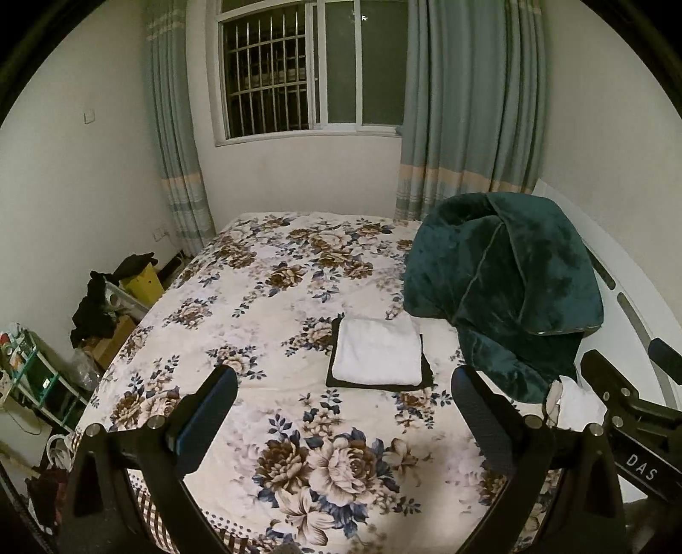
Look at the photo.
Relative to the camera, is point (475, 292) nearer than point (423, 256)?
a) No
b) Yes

b

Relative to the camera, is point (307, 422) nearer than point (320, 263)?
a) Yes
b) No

a

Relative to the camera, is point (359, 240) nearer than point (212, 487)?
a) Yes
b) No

b

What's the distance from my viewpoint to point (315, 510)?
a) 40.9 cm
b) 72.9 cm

a

